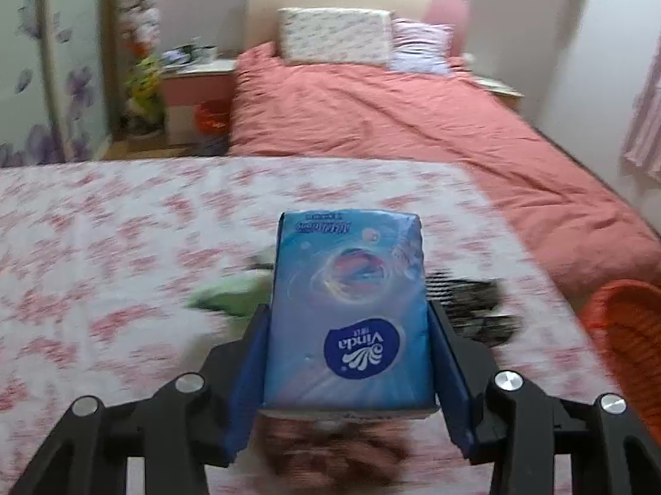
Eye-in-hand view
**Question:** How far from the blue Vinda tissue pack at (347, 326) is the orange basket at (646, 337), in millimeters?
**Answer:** I get 593 mm.

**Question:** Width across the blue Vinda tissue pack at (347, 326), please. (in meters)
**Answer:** Around 0.047 m across.

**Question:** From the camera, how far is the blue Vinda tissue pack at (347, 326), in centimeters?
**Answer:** The blue Vinda tissue pack at (347, 326) sits about 10.6 cm away.

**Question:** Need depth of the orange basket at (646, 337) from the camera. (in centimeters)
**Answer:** Looks like 42.8 cm.

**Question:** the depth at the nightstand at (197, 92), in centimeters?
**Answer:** Looks like 186.2 cm.

